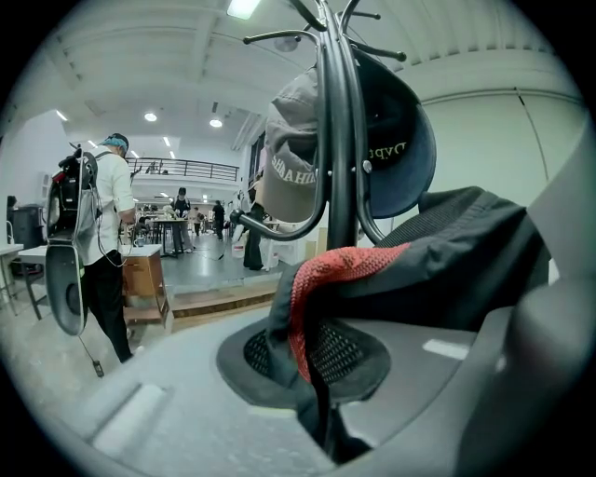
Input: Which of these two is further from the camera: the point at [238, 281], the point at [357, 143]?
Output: the point at [238, 281]
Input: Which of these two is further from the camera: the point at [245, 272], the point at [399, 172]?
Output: the point at [245, 272]
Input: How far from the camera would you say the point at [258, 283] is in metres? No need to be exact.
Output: 1.9 m
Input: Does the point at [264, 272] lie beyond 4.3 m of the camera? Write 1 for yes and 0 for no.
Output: 0
